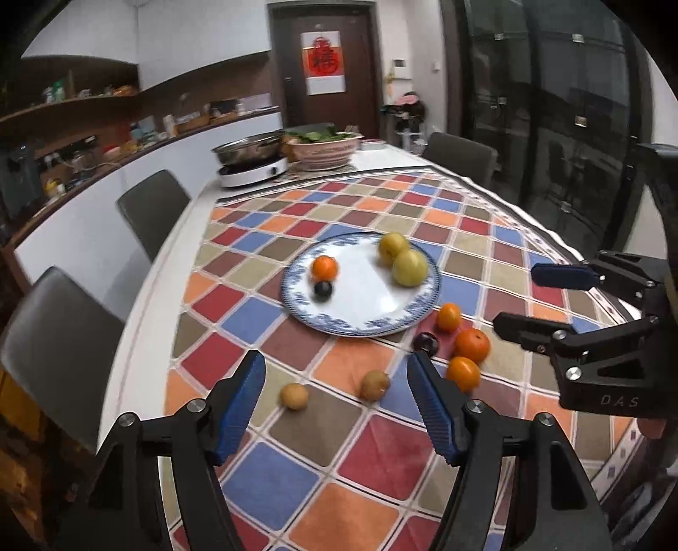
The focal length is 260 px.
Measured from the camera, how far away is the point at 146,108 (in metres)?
1.34

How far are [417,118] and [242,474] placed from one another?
240.7 cm

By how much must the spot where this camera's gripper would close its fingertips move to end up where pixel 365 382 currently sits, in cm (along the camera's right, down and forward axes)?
(2.7, 5.1, 9.6)

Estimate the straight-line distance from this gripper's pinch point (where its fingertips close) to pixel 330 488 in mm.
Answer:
137

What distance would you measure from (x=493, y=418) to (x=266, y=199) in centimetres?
70.0

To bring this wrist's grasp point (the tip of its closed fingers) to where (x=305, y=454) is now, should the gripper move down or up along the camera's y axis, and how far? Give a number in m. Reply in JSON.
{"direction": "down", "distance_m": 0.112}

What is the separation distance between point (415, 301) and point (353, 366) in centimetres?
11.4

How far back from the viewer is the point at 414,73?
1.69 m

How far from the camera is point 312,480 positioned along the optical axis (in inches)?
6.94

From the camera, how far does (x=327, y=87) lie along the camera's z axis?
1.86 m

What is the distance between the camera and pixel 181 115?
4.958ft

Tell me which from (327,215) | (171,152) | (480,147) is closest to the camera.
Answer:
(327,215)

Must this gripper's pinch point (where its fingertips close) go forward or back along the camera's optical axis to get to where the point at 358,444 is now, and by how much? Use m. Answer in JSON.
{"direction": "forward", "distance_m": 0.069}

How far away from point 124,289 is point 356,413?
1173 mm

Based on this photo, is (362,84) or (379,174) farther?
(362,84)

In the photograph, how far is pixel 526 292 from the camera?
1.035 feet

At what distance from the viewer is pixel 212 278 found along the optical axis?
0.41 m

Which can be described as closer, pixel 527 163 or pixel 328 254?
pixel 328 254

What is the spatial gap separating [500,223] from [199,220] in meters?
0.74

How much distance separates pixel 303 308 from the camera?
0.32 meters

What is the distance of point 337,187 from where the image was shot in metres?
0.67

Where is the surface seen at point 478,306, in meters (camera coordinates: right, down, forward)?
(0.188, 0.024, 0.307)

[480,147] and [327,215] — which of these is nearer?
[327,215]

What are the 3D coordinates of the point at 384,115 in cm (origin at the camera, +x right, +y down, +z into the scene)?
(45.0, -159.1, 199.3)

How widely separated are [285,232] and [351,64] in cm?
231.7

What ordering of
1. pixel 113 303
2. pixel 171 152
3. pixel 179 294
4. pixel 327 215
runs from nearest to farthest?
pixel 179 294
pixel 327 215
pixel 113 303
pixel 171 152

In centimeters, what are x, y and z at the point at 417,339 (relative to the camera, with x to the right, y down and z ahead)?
(8.3, 5.2, 25.3)
